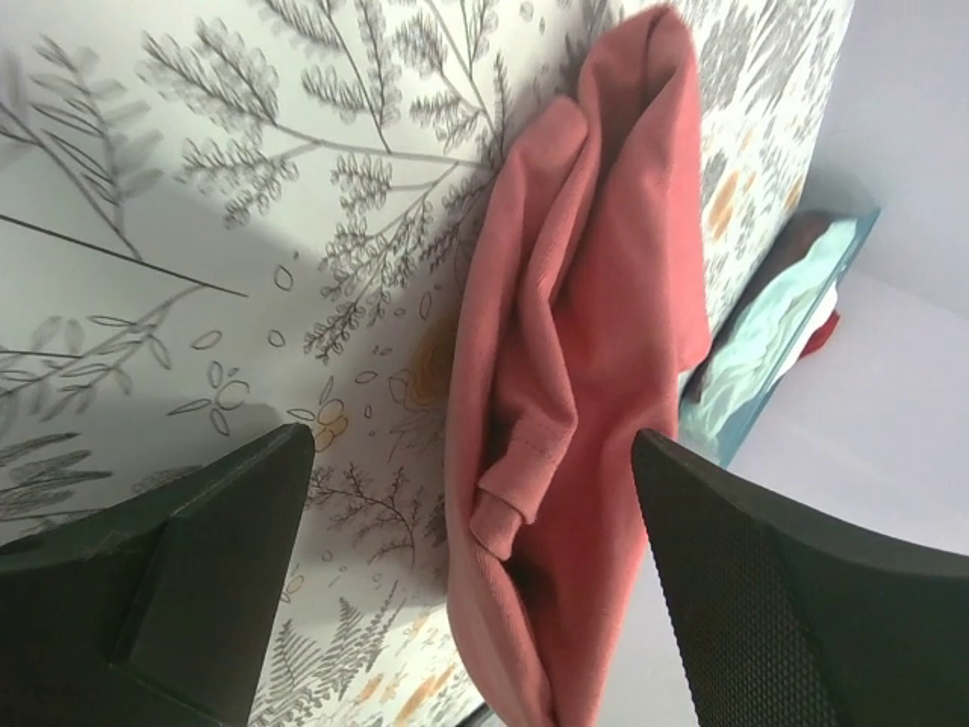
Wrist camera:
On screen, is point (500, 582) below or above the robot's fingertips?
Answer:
below
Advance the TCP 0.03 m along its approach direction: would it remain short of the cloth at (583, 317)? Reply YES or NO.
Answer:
YES
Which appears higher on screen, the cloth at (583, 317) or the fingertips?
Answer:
the cloth at (583, 317)
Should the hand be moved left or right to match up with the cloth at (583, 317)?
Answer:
right
